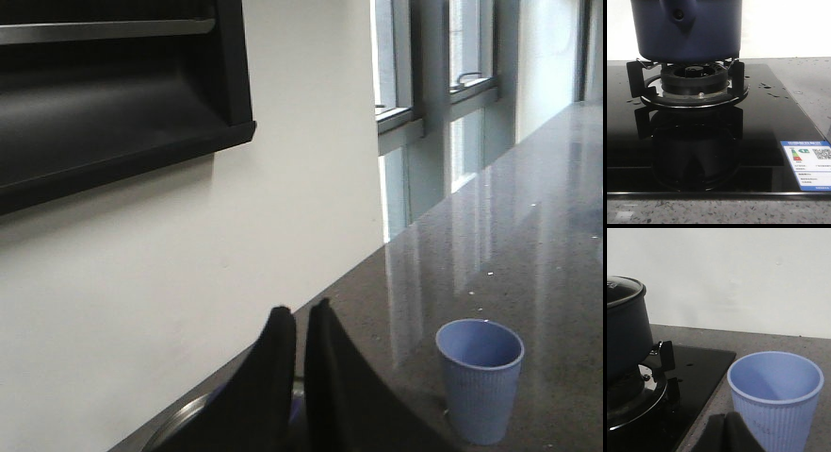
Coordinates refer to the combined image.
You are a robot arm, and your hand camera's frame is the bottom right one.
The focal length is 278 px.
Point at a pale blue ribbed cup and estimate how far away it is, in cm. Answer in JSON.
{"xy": [776, 404], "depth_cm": 20.9}
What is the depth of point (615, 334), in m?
0.311
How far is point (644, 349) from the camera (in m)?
0.363
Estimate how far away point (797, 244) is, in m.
0.469
